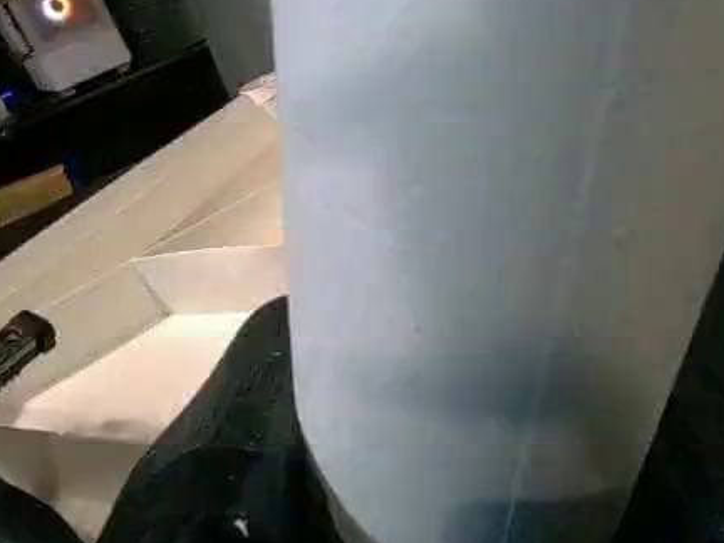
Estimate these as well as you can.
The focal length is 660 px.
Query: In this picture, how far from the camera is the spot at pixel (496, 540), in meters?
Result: 0.063 m.
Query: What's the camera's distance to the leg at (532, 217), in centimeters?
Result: 4.8 cm.
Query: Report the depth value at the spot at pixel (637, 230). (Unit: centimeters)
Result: 4.9 cm.
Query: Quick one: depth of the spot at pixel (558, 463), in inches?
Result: 2.3 in.
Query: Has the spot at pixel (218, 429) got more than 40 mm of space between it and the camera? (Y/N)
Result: Y.
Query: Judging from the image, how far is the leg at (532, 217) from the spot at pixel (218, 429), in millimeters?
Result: 41 mm.
